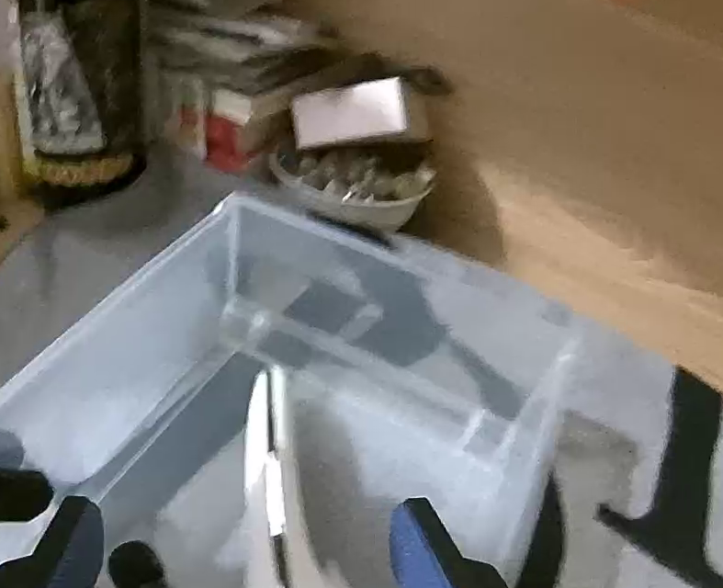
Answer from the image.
### Calculate the distance from the surface at (205, 397) to the surface at (682, 513). [inches]
Going straight from the surface at (205, 397) to the surface at (682, 513) covers 10.1 inches.

### Let me know the depth of the surface at (205, 397). [inches]
Relative to the camera, the surface at (205, 397) sits at a depth of 9.8 inches.

### Estimate the camera's range to the surface at (118, 73). [inches]
The surface at (118, 73) appears at a camera distance of 11.2 inches.

### Tell me: the surface at (682, 513) or the surface at (8, 16), which is nearer the camera?
Weighing the surface at (682, 513) against the surface at (8, 16) for camera distance, the nearer is the surface at (682, 513).

